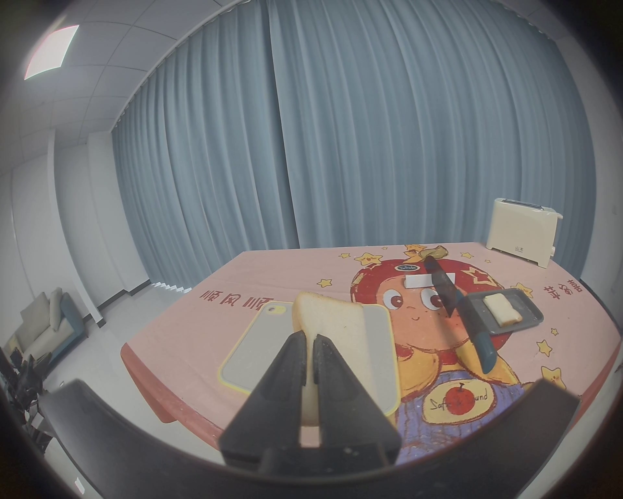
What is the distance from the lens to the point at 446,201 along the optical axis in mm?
843

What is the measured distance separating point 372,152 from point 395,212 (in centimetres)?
37.7

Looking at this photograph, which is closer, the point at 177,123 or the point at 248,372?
the point at 248,372

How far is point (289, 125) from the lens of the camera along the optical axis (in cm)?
88.1

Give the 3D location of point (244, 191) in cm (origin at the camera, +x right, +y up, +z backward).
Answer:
(-49.6, 43.1, -116.9)

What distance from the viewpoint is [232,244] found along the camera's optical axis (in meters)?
1.397

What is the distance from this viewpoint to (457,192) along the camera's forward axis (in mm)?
786

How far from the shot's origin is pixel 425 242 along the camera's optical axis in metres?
0.960

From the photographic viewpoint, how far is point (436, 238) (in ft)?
3.072

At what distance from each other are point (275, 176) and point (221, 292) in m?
0.831

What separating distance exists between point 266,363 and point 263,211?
3.557ft

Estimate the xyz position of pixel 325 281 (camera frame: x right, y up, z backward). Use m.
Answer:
(0.035, -0.079, -0.414)

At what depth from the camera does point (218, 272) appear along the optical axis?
56.0 cm

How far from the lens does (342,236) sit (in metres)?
1.106

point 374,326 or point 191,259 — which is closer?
point 374,326

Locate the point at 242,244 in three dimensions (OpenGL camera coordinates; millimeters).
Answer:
(-595, 44, -1396)

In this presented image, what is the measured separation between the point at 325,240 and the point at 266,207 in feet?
1.569

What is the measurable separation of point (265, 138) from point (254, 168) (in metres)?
0.217

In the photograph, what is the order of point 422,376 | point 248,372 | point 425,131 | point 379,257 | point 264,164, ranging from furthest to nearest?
point 264,164 > point 425,131 > point 379,257 > point 248,372 > point 422,376

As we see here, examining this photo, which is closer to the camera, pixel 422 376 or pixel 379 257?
pixel 422 376

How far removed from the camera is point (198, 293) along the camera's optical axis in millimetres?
440

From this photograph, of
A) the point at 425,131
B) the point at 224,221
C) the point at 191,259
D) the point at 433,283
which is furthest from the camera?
the point at 191,259

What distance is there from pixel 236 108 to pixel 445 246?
4.747ft
